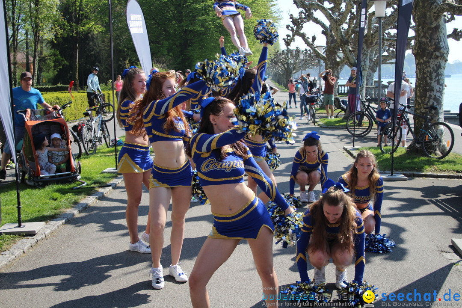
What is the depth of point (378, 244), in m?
4.66
